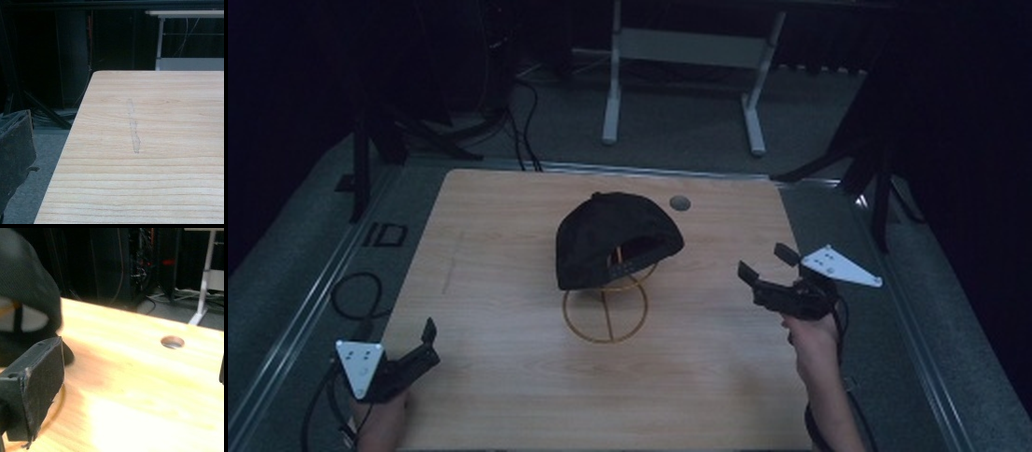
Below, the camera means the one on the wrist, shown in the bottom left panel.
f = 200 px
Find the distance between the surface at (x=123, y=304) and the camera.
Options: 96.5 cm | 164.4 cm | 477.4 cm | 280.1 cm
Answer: 164.4 cm
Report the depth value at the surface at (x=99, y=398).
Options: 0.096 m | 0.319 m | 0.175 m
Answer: 0.319 m
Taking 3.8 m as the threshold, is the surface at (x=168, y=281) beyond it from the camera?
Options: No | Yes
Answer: No
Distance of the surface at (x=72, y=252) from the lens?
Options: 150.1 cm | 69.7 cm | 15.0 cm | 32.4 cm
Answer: 150.1 cm
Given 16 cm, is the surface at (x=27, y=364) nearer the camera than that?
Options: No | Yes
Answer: Yes
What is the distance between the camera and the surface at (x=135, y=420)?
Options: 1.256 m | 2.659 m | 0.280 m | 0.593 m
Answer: 0.280 m
